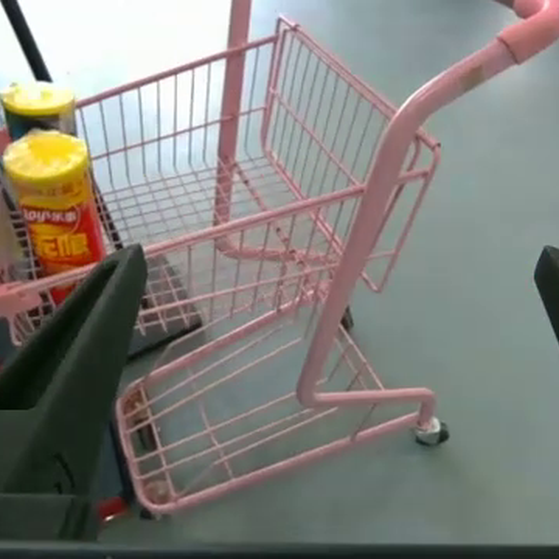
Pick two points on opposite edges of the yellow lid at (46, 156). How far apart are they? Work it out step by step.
True size ≈ 6.8 cm
Opposite edges: (3, 156), (87, 156)
Apparent size = 87 - 3 = 84 px
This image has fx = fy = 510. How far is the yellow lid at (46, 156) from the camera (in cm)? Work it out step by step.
Depth = focal length × true size / apparent size = 510 × 6.8 / 84 = 41.3 cm
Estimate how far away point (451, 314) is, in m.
1.362
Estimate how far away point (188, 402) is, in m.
1.140
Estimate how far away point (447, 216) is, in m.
1.596
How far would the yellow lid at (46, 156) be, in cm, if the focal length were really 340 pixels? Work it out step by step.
Depth = focal length × true size / apparent size = 340 × 6.8 / 84 = 27.5 cm
